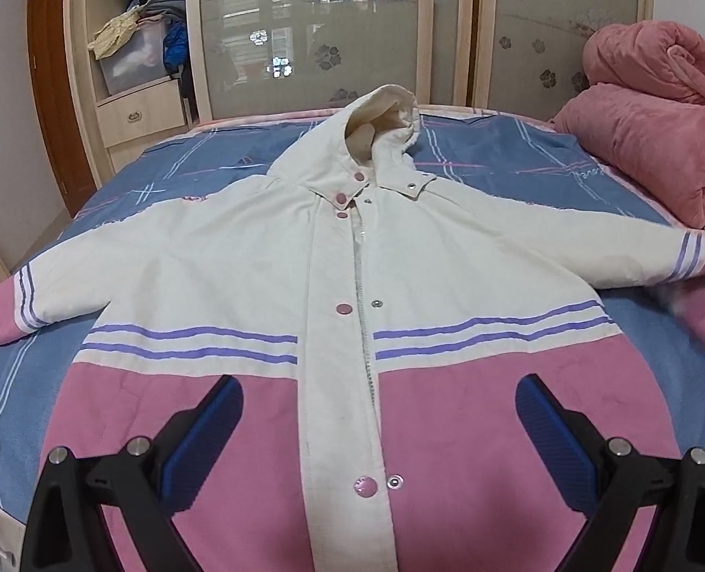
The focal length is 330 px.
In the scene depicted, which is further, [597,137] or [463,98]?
[463,98]

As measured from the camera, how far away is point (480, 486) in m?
0.181

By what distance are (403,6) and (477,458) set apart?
117.6cm

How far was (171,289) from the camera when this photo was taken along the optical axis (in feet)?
0.972

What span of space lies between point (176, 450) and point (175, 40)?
1.302m

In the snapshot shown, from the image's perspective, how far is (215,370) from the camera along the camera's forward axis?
24.1 cm

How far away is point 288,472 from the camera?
19.4 centimetres

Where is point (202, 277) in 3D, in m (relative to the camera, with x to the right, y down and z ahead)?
(-0.154, -0.009, 0.317)

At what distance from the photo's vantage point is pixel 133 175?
67.0 cm

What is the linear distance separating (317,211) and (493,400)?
32.1cm

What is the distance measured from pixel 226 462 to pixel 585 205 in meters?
0.652

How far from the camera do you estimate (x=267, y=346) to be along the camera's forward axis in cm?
26.4

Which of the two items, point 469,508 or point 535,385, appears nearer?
point 535,385

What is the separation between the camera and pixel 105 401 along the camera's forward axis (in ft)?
0.672

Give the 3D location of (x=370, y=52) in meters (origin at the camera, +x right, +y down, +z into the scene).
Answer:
(0.044, -0.769, 0.896)

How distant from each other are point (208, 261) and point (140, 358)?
134 mm

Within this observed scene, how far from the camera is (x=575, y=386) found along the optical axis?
218 mm

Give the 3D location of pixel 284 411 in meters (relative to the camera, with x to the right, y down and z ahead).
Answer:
(-0.050, 0.090, 0.225)

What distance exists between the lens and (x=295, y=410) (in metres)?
0.226

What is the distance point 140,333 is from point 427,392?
253 millimetres

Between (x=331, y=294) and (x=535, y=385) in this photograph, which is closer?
(x=535, y=385)

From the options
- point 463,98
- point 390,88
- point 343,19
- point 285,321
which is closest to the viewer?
point 285,321

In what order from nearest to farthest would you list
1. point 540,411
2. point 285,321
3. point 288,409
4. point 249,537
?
point 540,411 < point 249,537 < point 288,409 < point 285,321
